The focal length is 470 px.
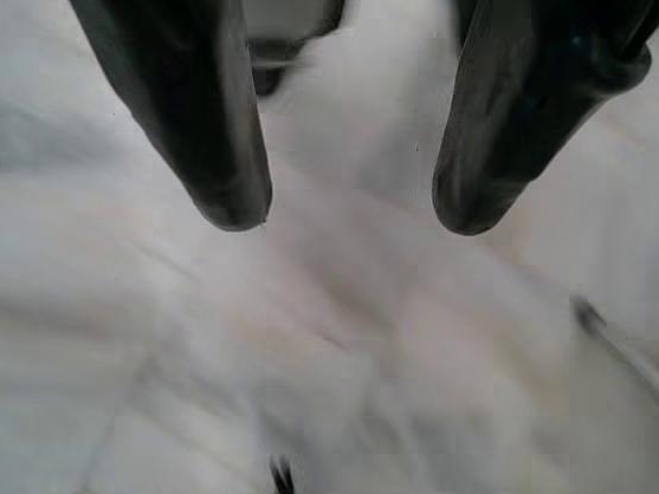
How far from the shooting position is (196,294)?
1.960 ft

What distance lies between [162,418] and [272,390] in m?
0.141

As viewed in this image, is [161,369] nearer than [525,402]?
Yes

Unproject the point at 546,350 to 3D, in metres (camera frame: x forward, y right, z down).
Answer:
(0.709, 0.334, 0.160)

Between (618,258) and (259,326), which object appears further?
(618,258)

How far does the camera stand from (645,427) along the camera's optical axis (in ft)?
2.438

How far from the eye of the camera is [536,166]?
0.268 feet

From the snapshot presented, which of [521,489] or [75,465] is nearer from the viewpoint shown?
[75,465]

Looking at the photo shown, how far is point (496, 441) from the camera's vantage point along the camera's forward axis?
27.69 inches

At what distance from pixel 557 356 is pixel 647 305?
17.4cm

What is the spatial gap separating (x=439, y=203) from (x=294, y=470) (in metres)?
0.599

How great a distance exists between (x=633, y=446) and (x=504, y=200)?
0.869 meters

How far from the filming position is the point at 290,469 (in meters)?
0.614

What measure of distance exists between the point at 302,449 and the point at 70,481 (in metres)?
0.289

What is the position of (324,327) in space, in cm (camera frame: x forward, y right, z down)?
(62.0, -0.5, 10.8)

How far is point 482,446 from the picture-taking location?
0.697 metres

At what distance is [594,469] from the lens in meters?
0.735

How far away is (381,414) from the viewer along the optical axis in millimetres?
641

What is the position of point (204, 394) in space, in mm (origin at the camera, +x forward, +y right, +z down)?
(599, -159, 188)

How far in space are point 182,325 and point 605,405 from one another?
2.167ft

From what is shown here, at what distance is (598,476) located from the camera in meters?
0.737
